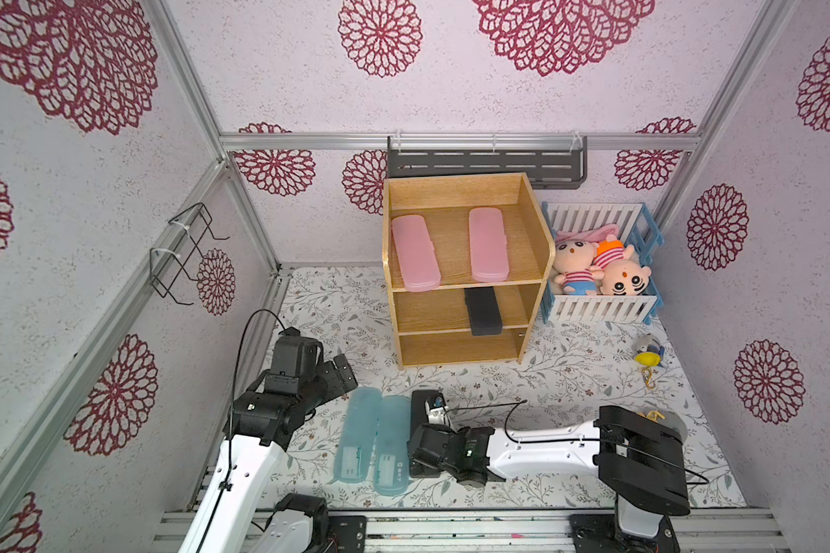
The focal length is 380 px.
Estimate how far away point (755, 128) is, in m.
0.814
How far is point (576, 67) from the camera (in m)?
0.843
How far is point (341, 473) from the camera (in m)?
0.824
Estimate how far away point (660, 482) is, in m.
0.445
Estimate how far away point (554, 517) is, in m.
0.790
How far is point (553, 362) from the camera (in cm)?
101.3
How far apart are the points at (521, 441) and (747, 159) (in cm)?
80.8
